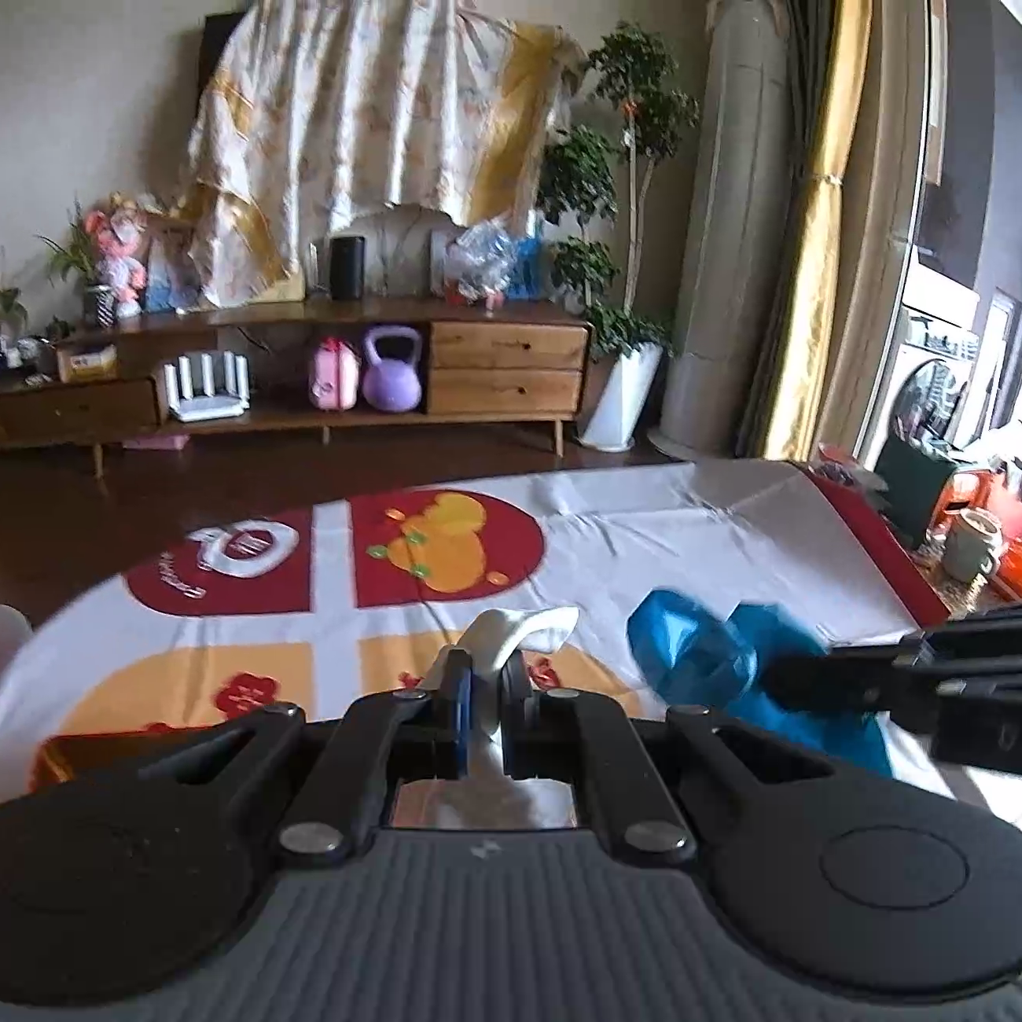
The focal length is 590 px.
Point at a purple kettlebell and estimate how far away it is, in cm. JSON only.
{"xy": [391, 384], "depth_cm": 174.5}
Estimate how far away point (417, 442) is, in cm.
195.9
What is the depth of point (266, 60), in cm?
129.6
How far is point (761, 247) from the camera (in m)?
1.645
